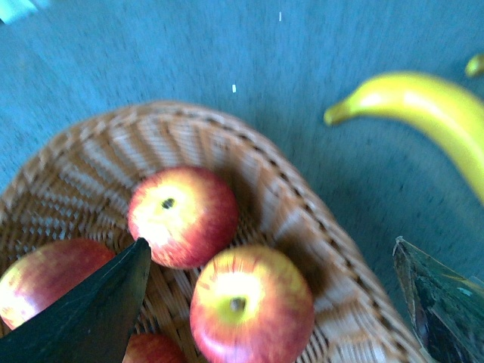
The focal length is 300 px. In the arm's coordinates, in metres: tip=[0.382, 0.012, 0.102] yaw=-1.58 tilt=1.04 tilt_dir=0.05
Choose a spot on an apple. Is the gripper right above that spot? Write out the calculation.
Apple: pixel (252, 304)
Where the gripper would land: (268, 287)
Offset right in the picture ~ -0.008 m
Offset up in the picture ~ -0.008 m
Picture right, in the arm's axes = (cos(yaw), sin(yaw)) = (cos(-1.58), sin(-1.58)) = (-0.009, -1.000)
Picture up, in the arm's axes = (-sin(yaw), cos(yaw)) = (1.000, -0.009)
Move = offset right * picture right + offset up * picture up = -0.008 * (-0.009, -1.000) + (-0.008) * (1.000, -0.009) = (-0.008, 0.008) m
Target = tip + move = (0.382, 0.012) + (-0.008, 0.008) = (0.374, 0.020) m
Distance to move = sqrt((-0.008)**2 + 0.008**2) = 0.011 m
Lined up (within 0.02 m)? 0.011 < 0.02, so yes
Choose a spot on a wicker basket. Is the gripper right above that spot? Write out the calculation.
Wicker basket: pixel (72, 190)
Where the gripper would land: (268, 287)
Offset right in the picture ~ -0.154 m
Offset up in the picture ~ 0.082 m
Picture right, in the arm's axes = (cos(yaw), sin(yaw)) = (cos(-1.58), sin(-1.58)) = (-0.009, -1.000)
Picture up, in the arm's axes = (-sin(yaw), cos(yaw)) = (1.000, -0.009)
Move = offset right * picture right + offset up * picture up = -0.154 * (-0.009, -1.000) + 0.082 * (1.000, -0.009) = (0.083, 0.153) m
Target = tip + move = (0.382, 0.012) + (0.083, 0.153) = (0.465, 0.165) m
Distance to move = sqrt(0.083**2 + 0.153**2) = 0.174 m
Lined up (within 0.02 m)? 0.174 >= 0.02, so no
